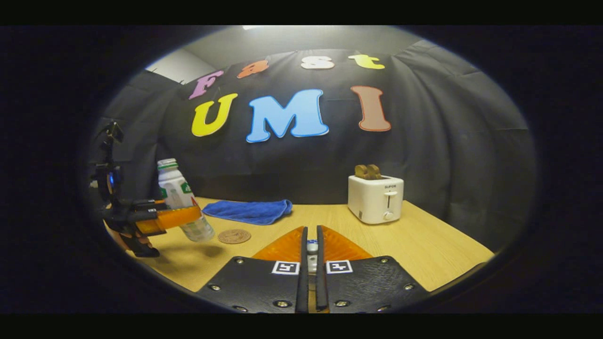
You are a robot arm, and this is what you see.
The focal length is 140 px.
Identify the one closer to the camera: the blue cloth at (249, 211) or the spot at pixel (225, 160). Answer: The blue cloth at (249, 211).
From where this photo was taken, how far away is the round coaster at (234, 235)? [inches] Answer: 12.9 inches.
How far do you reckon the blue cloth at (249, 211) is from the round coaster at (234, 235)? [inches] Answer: 5.8 inches.
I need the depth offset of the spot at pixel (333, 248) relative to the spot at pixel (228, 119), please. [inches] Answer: -18.6 inches.
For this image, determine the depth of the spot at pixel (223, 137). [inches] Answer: 23.1 inches.
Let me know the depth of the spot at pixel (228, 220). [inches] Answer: 17.2 inches.
